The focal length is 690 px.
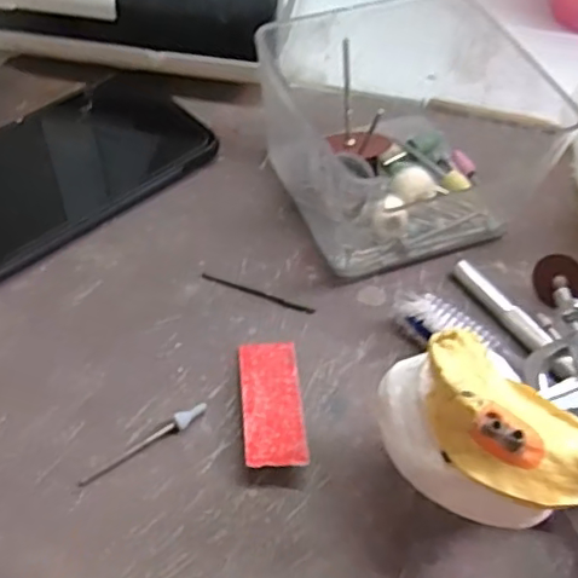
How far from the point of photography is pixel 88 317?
0.876 ft

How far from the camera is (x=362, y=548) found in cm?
21.8

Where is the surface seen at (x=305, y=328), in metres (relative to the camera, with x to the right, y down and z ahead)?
(0.006, 0.016, 0.270)

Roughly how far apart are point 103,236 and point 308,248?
0.088 meters

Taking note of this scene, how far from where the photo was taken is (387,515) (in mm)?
225

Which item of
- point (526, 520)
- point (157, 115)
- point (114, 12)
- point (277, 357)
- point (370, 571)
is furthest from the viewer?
point (157, 115)

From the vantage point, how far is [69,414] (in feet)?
0.791

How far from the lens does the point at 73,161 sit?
333mm

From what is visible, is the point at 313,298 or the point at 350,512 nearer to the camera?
the point at 350,512

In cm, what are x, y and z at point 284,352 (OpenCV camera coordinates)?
(-0.2, 2.4, 26.0)

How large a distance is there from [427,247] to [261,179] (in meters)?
0.083

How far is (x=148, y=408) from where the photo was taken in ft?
0.800

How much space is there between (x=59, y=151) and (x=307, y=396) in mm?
176

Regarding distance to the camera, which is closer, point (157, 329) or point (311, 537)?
point (311, 537)

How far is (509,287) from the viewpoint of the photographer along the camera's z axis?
28.9cm

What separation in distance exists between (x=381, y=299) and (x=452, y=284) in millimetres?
31

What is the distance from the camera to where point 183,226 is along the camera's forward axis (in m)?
0.300

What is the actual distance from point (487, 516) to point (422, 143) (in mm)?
185

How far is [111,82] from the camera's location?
0.344 metres

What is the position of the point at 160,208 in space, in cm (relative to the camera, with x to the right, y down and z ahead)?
(-5.7, -3.5, 30.5)

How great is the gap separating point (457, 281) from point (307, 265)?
0.062 m

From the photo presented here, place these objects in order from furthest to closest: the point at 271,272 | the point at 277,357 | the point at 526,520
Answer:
the point at 271,272 > the point at 277,357 > the point at 526,520

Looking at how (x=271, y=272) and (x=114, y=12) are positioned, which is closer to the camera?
(x=271, y=272)
